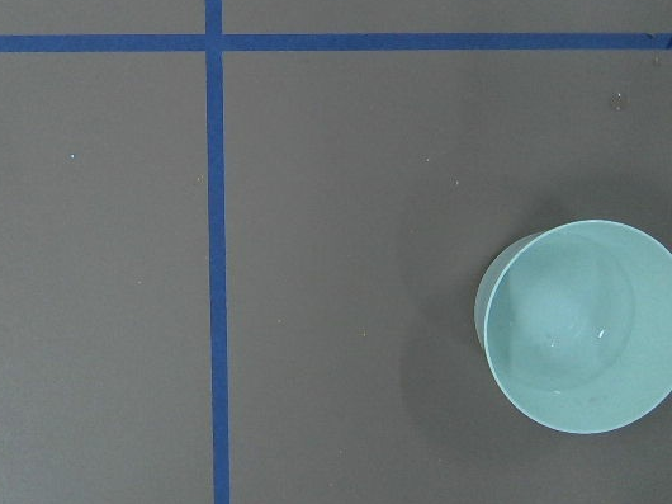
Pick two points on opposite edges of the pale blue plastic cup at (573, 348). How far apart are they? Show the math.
Actual span ≈ 12.3 cm
Opposite edges: (573, 222), (573, 432)
Apparent span = 432 − 222 = 210 px
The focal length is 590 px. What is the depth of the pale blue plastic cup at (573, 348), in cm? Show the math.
Depth = focal length × actual span / apparent span = 590 × 12.3 / 210 = 34.6 cm
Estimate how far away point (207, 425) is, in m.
0.371
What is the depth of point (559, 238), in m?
0.364
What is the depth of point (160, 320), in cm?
36.5
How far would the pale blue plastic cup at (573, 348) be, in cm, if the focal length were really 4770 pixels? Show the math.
Depth = focal length × actual span / apparent span = 4770 × 12.3 / 210 = 279.4 cm
